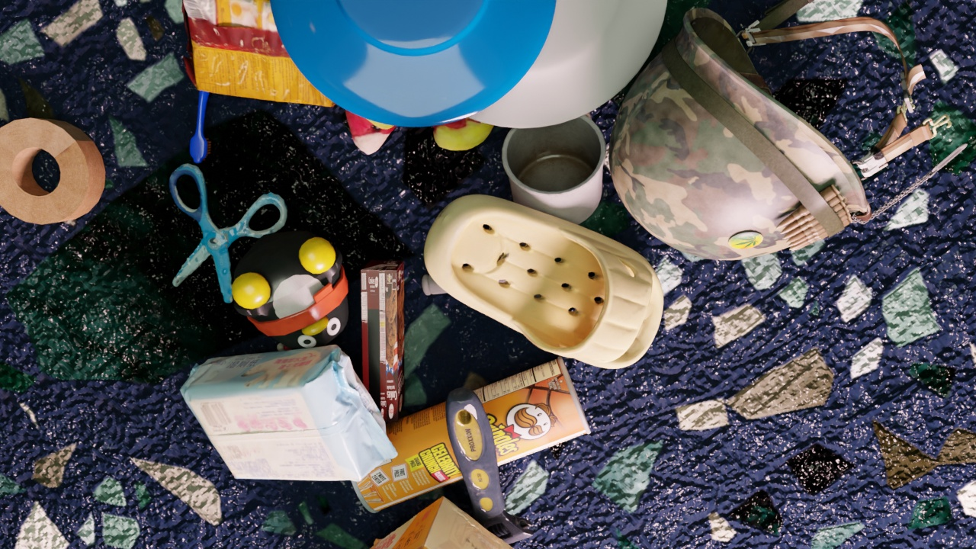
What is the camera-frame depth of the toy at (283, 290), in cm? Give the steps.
Opposite edges: (290, 231), (290, 349)
Actual size across the view ~ 10.5 cm
Size in the image = 349 - 231 = 118 px
Focal length ~ 700 px
Distance from the camera = focal length * actual size / size in the image = 700 * 10.5 / 118 = 62.3 cm
